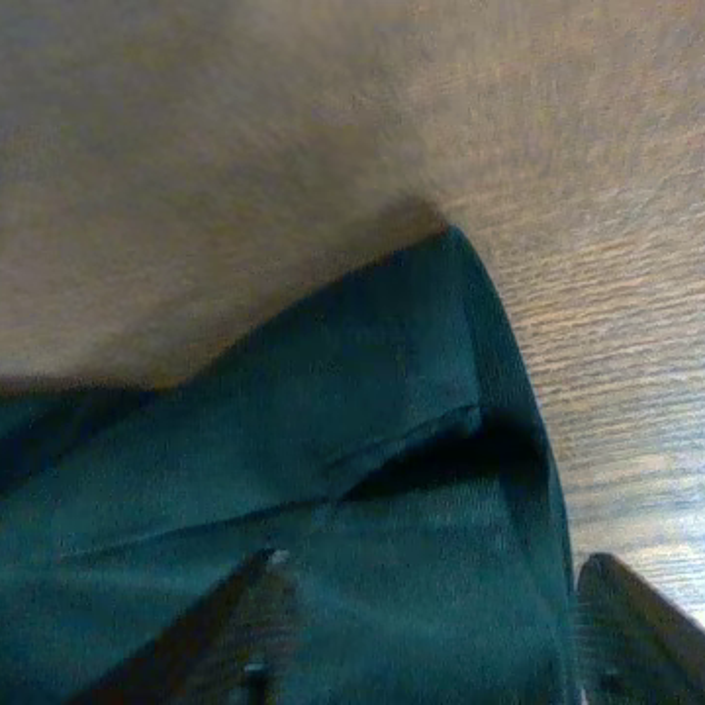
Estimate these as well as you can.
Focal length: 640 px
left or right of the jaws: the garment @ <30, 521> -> left
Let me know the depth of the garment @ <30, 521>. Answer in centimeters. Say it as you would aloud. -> nineteen centimetres
